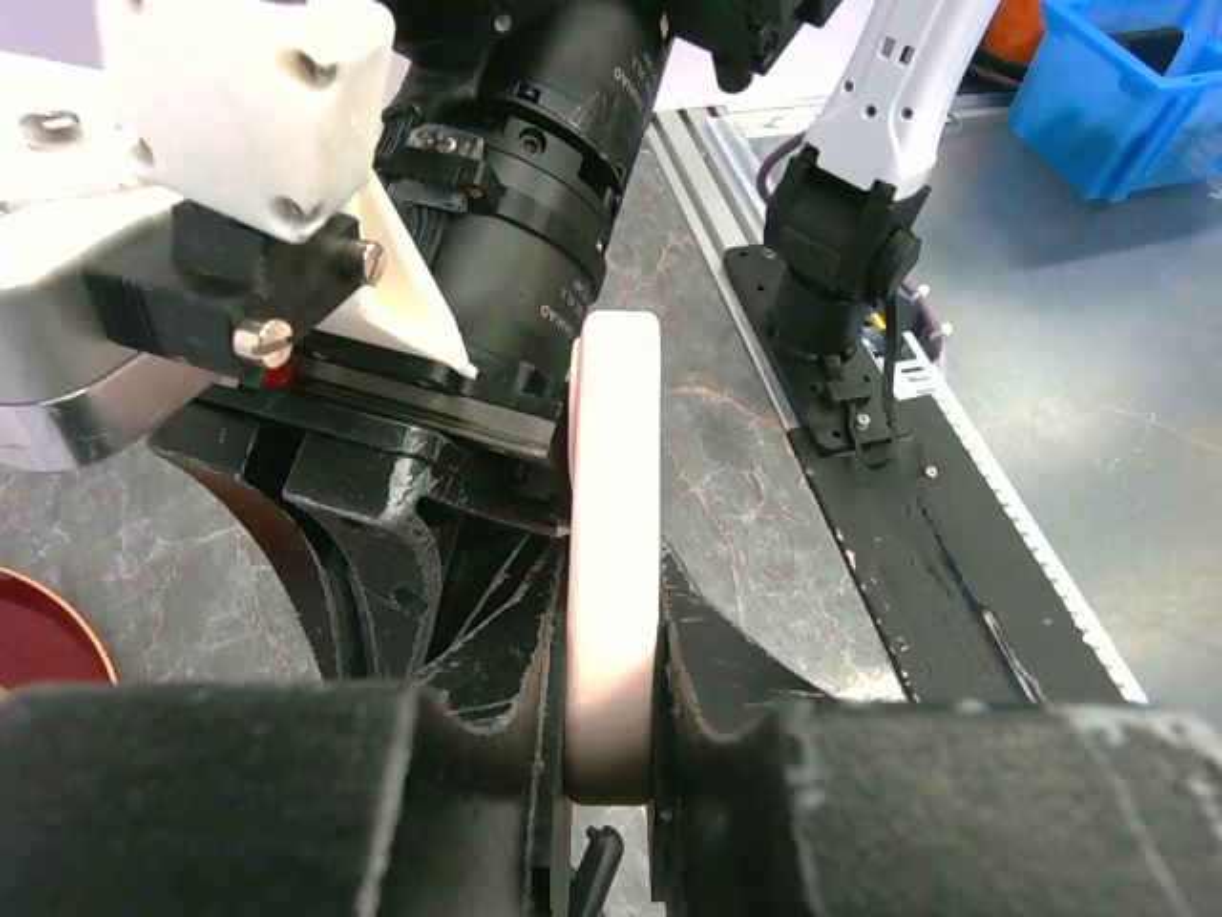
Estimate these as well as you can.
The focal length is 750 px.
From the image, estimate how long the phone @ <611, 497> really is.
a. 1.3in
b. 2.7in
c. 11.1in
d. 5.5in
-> b
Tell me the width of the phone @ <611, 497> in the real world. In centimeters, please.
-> 1.2cm
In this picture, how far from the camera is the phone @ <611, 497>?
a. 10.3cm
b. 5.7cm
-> a
